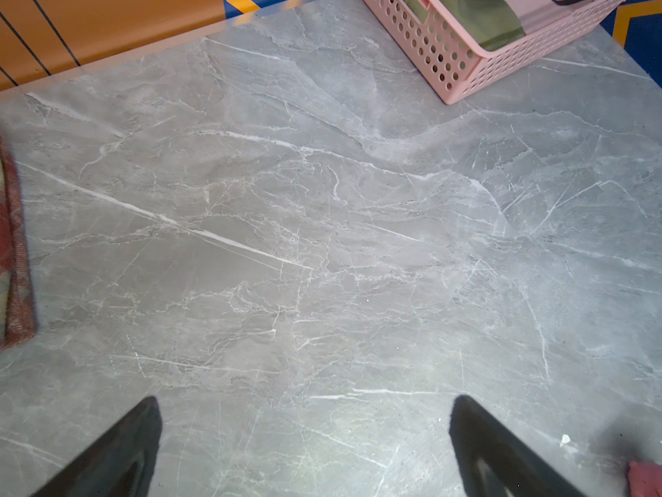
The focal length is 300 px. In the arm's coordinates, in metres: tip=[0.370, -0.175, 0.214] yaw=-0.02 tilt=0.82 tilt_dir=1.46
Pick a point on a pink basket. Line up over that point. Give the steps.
Pink basket: pixel (459, 67)
Spot straight below the gripper: (284, 379)
Gap right in the picture: about 0.198 m
Gap up in the picture: about 0.317 m
Picture right, in the arm's axes = (cos(yaw), sin(yaw)) = (cos(-0.02), sin(-0.02)) = (1.000, -0.020)
Picture up, in the arm's axes = (-sin(yaw), cos(yaw)) = (0.020, 1.000)
Move = gap right * picture right + gap up * picture up = 0.198 * (1.000, -0.020) + 0.317 * (0.020, 1.000) = (0.204, 0.313) m
Target = tip + move = (0.370, -0.175) + (0.204, 0.313) = (0.574, 0.138) m
Length of the move = sqrt(0.204^2 + 0.313^2) = 0.374 m
Lined up before moving (within 0.02 m)? 0.374 >= 0.02, so no
